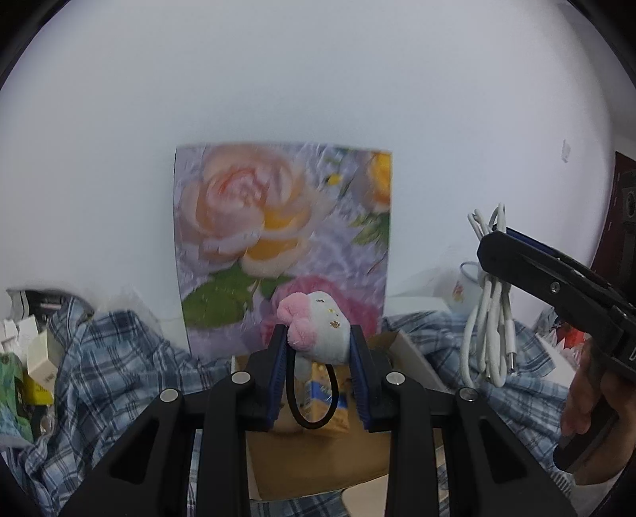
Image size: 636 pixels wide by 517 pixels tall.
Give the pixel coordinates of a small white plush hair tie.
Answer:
(324, 338)

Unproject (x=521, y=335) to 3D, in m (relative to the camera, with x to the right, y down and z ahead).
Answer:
(0.420, 0.138, 0.358)

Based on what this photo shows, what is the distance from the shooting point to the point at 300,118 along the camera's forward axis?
0.30 m

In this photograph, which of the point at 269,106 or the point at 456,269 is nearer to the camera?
the point at 269,106

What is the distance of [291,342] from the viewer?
0.344 feet

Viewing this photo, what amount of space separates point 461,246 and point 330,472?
0.54 m

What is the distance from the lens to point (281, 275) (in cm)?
31.7

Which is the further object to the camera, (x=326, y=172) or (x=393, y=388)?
(x=326, y=172)

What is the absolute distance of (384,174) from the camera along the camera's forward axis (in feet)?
1.05

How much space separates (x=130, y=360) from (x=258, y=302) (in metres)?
0.21

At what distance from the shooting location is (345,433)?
0.749 ft

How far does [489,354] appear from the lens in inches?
2.78

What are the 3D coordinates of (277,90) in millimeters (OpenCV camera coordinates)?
(-56, -248, 271)

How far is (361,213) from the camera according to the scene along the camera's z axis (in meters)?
0.33

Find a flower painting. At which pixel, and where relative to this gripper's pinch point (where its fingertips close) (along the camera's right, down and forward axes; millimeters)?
[278, 235], offset (-50, -77, 175)

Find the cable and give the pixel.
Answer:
(489, 318)

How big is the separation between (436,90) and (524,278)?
43.8 centimetres

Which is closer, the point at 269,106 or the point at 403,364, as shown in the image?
the point at 269,106

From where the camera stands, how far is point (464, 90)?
1.089ft

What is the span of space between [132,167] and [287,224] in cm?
25.1
